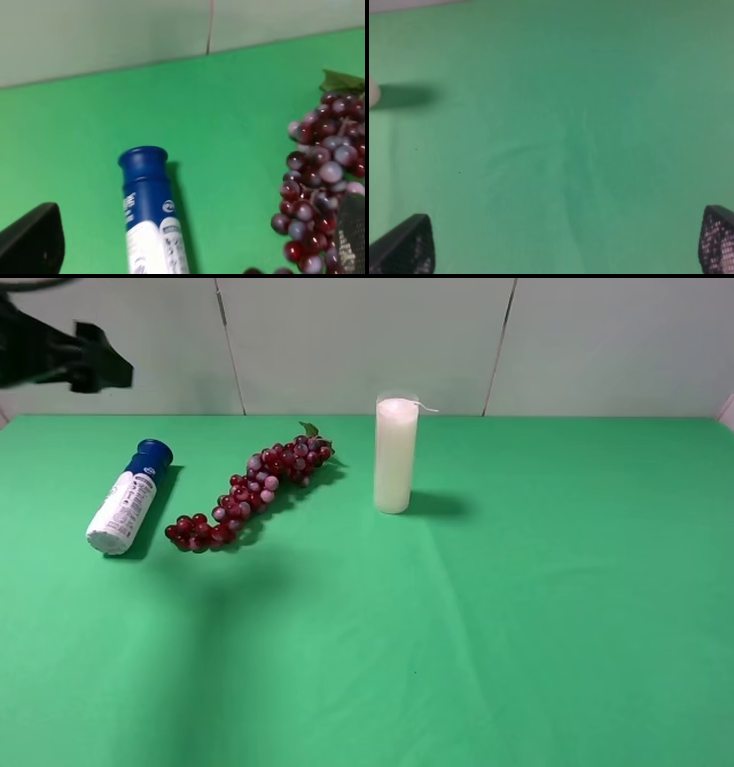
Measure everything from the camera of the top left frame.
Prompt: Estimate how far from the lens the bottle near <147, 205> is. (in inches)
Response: ~12.0 inches

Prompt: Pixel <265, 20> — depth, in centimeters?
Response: ~50.9 centimeters

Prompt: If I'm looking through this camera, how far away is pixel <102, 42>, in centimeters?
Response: ~49.0 centimeters

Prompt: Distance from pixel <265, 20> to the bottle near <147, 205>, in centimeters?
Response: ~34.2 centimeters

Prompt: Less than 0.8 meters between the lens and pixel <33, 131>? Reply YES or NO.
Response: YES

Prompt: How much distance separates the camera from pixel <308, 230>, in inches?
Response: ~11.8 inches

